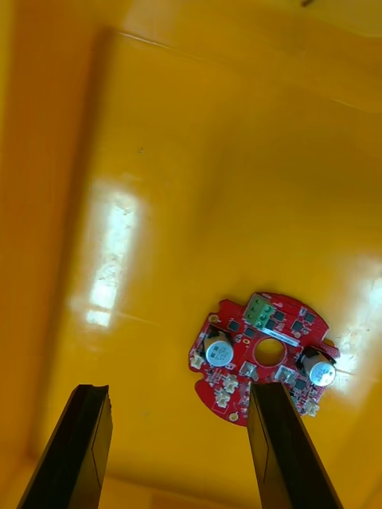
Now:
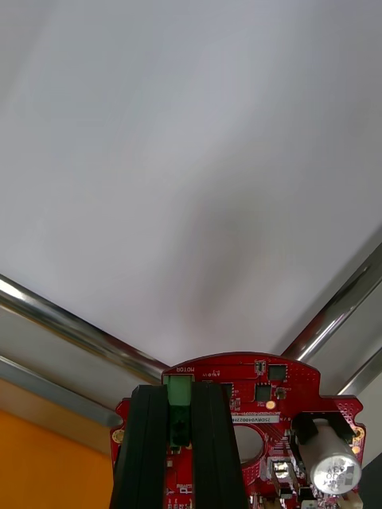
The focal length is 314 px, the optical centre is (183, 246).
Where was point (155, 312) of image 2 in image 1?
out of view
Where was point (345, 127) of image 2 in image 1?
out of view
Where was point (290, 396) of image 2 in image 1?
moved
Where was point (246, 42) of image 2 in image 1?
out of view
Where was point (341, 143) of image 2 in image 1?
out of view
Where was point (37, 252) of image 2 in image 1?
out of view
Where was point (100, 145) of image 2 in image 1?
out of view
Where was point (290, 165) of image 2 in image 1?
out of view
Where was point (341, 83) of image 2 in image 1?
out of view
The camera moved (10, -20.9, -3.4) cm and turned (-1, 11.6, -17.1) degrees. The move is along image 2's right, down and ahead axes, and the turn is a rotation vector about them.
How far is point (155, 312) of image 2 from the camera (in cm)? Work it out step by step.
Same point in image 1: out of view, so can't triangulate
Depth by eye: about 16.5 cm
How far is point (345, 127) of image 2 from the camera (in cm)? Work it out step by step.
Same point in image 1: out of view, so can't triangulate
Depth by eye: about 14.2 cm
